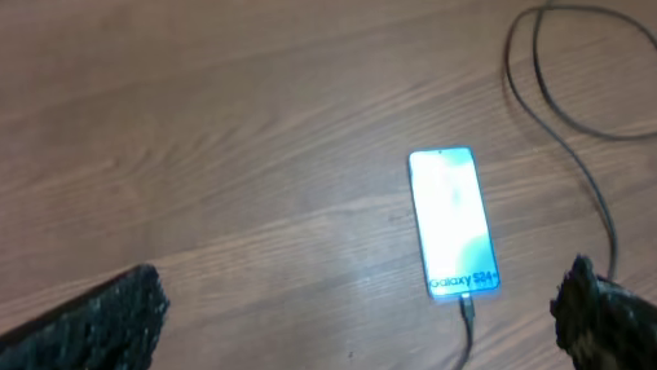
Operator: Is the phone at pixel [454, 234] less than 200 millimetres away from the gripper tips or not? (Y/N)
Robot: N
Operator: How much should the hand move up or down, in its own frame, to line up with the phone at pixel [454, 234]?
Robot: down 216 millimetres
